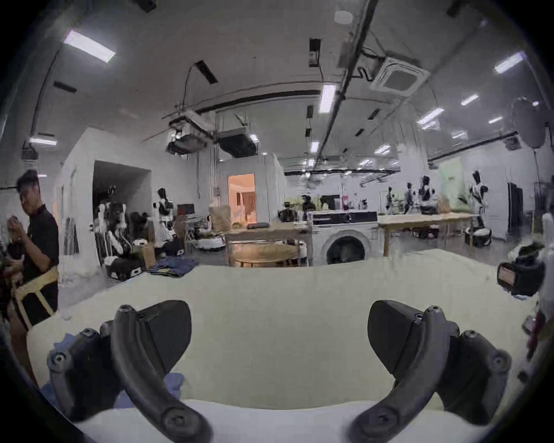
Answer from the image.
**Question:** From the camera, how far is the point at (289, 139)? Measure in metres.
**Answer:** The depth is 8.03 meters.

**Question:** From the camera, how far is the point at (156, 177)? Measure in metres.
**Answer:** The depth is 3.98 meters.

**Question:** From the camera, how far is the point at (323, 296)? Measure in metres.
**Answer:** The depth is 0.55 meters.

